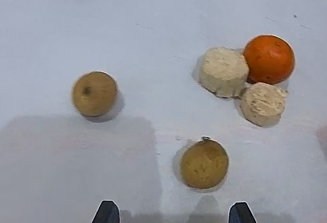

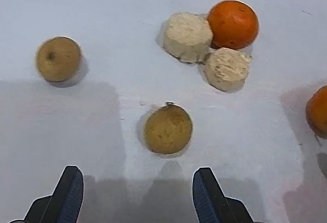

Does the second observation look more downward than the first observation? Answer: yes
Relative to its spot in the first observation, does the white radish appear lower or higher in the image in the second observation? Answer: higher
